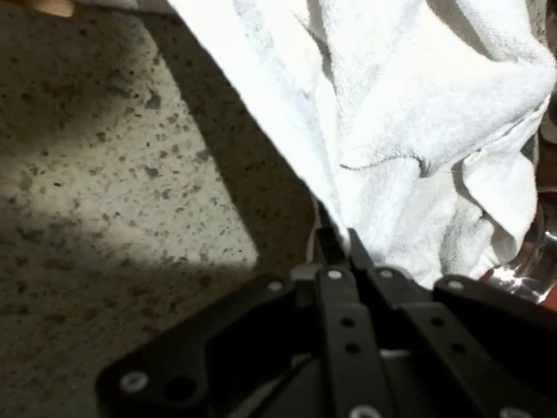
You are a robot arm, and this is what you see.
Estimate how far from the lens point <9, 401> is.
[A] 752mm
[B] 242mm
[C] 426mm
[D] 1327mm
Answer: B
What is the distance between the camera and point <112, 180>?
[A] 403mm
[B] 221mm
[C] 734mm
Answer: B
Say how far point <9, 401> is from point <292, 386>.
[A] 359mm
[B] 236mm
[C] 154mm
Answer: B
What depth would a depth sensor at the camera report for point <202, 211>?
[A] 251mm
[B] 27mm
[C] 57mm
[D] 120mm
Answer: A
